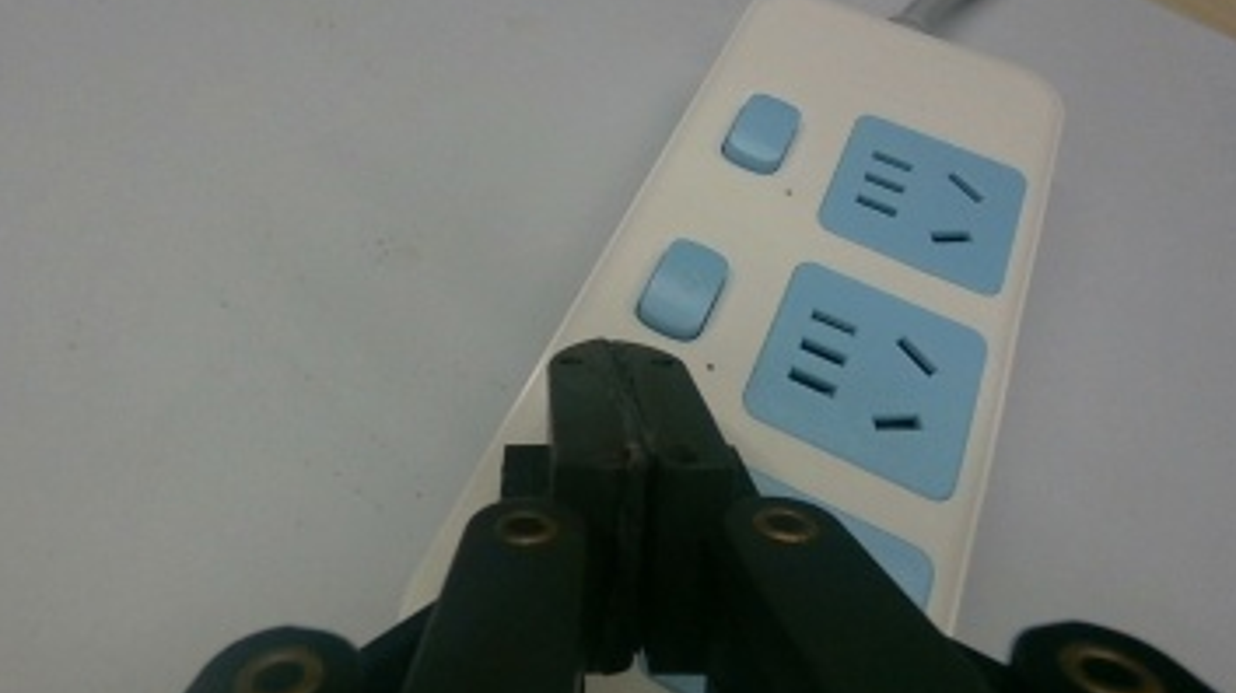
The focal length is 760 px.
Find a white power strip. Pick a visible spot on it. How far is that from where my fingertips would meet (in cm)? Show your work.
Where the fingertips would meet: pixel (601, 407), depth ≈ 11.2 cm
White power strip: pixel (817, 257), depth ≈ 13.3 cm
Forward = object depth − fingertip depth = 13.3 − 11.2 = 2.1 cm
Right of the fingertips ≈ 4.0 cm
Down from the fingertips ≈ -2.5 cm
Total distance = √(forward² + right² + down²) = √(2.1² + 4.0² + (-2.5)²) = 5.2 cm
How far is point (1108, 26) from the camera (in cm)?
21.7
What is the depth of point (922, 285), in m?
0.131
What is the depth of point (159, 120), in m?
0.180
